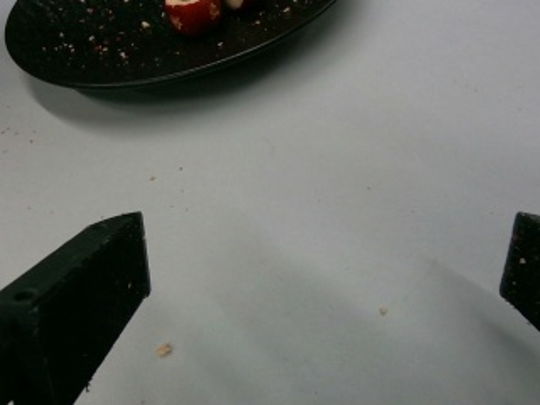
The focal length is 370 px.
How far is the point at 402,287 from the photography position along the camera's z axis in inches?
4.41

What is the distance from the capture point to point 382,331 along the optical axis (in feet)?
0.35

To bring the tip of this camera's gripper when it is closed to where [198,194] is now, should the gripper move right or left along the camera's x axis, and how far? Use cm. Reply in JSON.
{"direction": "left", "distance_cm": 4.3}

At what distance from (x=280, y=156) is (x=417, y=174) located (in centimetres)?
5.4

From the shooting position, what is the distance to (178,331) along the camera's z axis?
11.8cm

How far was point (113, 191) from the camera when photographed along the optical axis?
15.8 cm

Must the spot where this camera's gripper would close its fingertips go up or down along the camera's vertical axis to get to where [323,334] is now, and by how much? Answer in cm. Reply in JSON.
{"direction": "down", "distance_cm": 3.3}

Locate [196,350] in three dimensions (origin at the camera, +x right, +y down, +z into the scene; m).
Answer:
(-0.022, 0.045, 0.113)

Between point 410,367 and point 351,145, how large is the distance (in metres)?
0.09

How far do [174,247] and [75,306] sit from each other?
0.07 m

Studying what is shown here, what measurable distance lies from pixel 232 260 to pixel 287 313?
28 mm

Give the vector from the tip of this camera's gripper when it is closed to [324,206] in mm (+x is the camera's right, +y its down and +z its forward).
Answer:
(5, -5, 22)

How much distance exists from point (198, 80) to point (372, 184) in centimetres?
11.1

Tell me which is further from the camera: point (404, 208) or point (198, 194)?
point (198, 194)

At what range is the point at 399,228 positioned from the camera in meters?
0.12

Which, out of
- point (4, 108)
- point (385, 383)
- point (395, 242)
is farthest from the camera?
point (4, 108)

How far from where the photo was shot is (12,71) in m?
0.23

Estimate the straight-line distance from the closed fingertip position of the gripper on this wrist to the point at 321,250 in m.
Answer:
0.02

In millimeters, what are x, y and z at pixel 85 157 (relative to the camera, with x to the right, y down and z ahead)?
(-85, -21, 174)

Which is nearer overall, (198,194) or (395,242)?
(395,242)

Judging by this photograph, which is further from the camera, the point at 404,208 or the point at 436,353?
the point at 404,208

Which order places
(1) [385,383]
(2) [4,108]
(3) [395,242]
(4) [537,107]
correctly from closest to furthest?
(1) [385,383]
(3) [395,242]
(4) [537,107]
(2) [4,108]

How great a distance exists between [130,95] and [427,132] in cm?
14.8

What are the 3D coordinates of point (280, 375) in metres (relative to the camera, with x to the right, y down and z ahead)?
(0.003, 0.049, 0.105)

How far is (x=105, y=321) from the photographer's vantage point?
0.07 meters

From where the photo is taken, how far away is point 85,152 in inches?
6.93

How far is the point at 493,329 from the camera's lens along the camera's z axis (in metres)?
0.10
